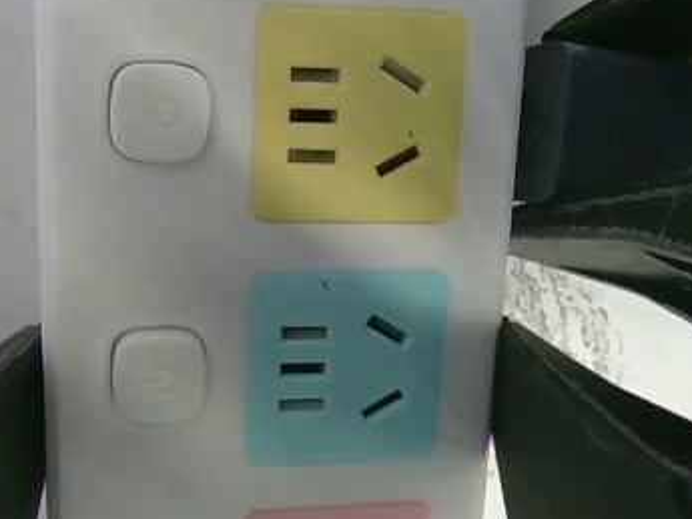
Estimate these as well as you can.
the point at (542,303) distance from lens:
18.7 cm
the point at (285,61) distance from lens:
11.9 cm
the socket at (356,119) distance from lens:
12.3 cm
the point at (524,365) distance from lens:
13.0 cm
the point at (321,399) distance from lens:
13.2 cm
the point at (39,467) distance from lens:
12.9 cm
